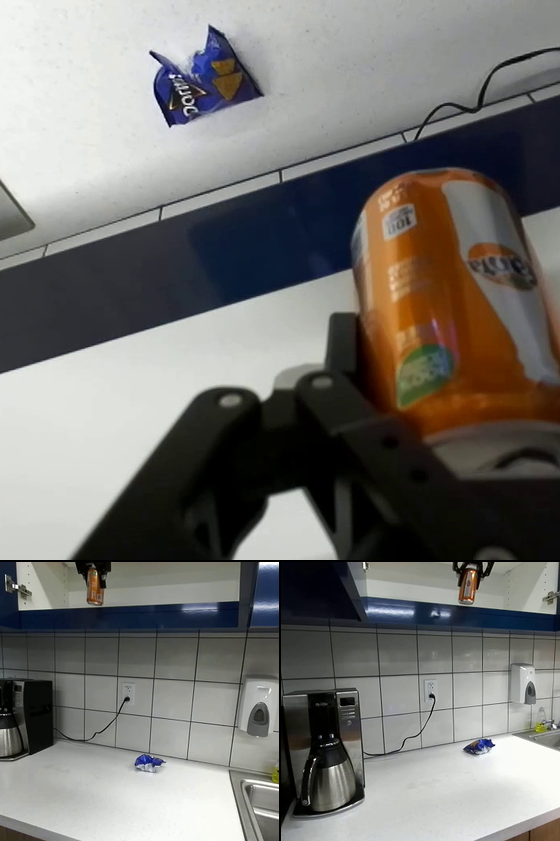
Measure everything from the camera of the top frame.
In this image, the depth of the can located at [449, 278] is roughly one hundred forty-one millimetres.
From the viewpoint of this photo, the pale shelf located at [75, 406] is two hundred forty-four millimetres away.
For the can located at [449, 278], the width is forty-seven millimetres.
